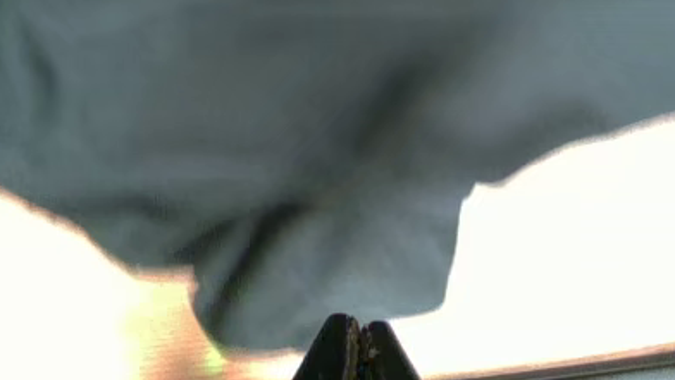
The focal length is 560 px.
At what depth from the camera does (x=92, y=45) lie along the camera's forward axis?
0.763ft

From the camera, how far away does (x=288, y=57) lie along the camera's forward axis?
9.05 inches

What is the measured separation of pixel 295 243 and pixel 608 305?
18.1 centimetres

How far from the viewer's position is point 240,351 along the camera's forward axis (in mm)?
341

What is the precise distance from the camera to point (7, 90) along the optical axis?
24.9 cm

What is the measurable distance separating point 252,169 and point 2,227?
0.145 meters

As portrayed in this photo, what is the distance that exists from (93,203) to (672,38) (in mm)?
277

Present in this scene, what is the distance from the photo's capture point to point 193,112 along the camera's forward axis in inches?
9.87

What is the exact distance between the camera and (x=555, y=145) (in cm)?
24.9

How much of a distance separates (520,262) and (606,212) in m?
0.052

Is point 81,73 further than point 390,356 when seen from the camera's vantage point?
Yes

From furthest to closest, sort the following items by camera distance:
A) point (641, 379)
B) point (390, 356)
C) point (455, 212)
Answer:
point (641, 379) > point (455, 212) > point (390, 356)

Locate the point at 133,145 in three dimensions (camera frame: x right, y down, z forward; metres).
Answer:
(-0.095, -0.021, 0.264)

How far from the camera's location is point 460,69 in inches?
8.97

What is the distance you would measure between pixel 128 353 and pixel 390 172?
0.729ft

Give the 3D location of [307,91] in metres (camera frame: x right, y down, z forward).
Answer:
(-0.013, -0.042, 0.240)

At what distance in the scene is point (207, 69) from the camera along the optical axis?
23.6cm

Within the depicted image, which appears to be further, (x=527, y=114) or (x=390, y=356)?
(x=527, y=114)

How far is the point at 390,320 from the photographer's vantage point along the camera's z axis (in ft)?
1.083

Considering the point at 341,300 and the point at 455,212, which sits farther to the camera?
the point at 341,300

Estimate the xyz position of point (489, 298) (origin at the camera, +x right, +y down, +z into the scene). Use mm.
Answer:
(86, 61, 318)

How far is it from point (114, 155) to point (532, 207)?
8.01 inches

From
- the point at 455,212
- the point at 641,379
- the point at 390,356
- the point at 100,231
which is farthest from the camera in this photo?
the point at 641,379
